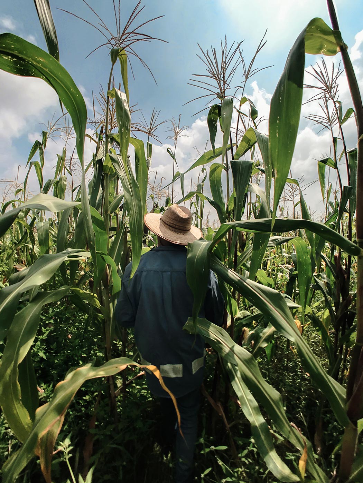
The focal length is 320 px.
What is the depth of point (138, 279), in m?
1.701
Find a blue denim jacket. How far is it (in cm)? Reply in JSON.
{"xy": [167, 318], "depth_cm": 163.6}
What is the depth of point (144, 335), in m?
1.648
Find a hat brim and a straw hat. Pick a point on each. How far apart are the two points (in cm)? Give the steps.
Hat brim: pixel (169, 232), depth: about 175.8 cm
Straw hat: pixel (174, 225), depth: about 175.4 cm
Offset across the image: about 4.6 cm
Depth offset = 175.8 - 175.4 = 0.4 cm
Distance = sqrt(offset across the image^2 + depth offset^2) = sqrt(4.6^2 + 0.4^2) = 4.6 cm
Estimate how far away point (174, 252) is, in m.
1.732
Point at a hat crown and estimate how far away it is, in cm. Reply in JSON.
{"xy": [177, 218], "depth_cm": 173.6}
